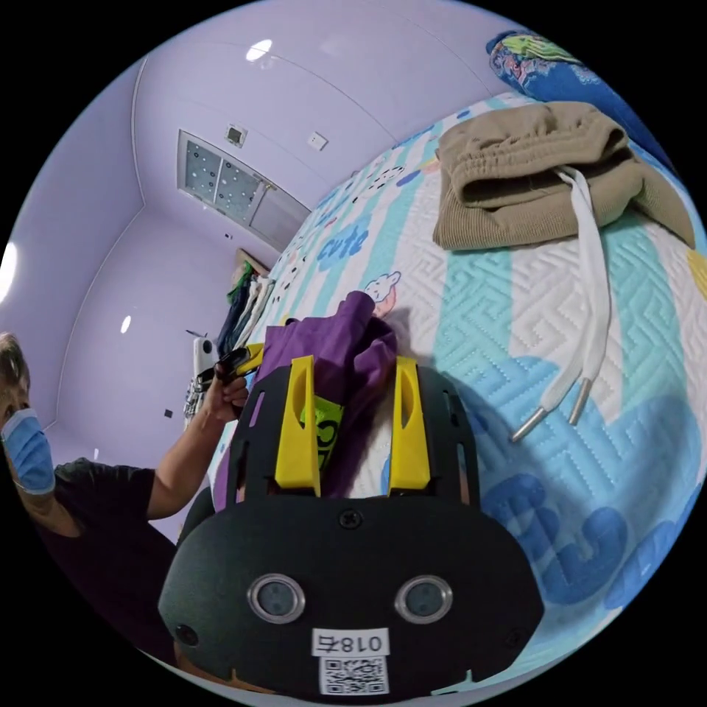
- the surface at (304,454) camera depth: 6.7 cm
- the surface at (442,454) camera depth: 6.7 cm
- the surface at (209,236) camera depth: 220.0 cm
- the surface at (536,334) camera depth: 10.4 cm
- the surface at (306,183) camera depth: 115.8 cm
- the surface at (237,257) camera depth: 242.6 cm
